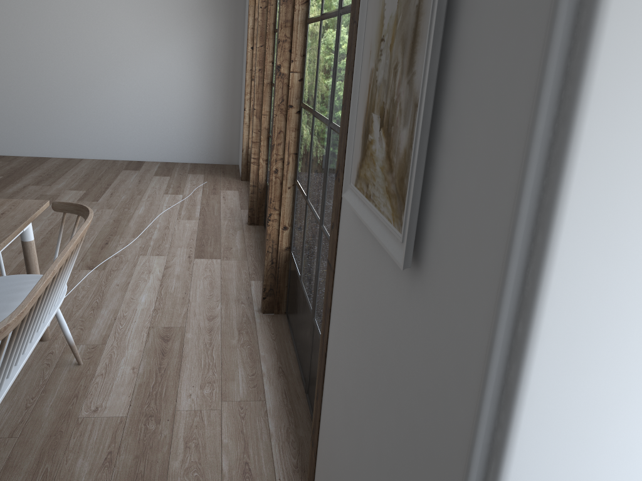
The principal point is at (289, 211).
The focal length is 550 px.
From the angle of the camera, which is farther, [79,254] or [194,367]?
[79,254]

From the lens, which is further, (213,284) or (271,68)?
(271,68)

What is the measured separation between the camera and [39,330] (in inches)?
83.0

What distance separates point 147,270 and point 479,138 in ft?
11.5

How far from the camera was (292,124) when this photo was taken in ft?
10.1

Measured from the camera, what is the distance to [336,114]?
2.13 meters

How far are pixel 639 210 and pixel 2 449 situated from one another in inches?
92.1

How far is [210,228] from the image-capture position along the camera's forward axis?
4.89 meters

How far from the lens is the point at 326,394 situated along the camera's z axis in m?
1.47

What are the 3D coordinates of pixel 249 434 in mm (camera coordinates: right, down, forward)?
(-160, 934, 2307)

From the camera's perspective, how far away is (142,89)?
7.23 m

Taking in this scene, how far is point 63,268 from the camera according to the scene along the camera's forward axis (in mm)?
2132

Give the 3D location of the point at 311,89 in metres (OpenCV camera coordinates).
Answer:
(0.11, -0.60, 2.74)

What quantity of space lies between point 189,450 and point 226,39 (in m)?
5.93

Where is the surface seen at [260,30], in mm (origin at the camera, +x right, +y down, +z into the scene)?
(-242, -1502, 4607)

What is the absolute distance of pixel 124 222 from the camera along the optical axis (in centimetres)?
490

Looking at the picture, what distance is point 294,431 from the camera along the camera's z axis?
2.34m

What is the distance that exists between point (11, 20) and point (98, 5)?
1064 mm

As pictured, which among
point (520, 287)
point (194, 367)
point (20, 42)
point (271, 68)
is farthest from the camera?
point (20, 42)

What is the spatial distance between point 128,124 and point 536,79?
7.27m

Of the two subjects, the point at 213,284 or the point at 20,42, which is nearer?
the point at 213,284

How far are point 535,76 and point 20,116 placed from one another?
7.64m

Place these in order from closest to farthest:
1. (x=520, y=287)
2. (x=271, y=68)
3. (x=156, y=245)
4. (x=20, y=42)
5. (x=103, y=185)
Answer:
(x=520, y=287)
(x=156, y=245)
(x=271, y=68)
(x=103, y=185)
(x=20, y=42)
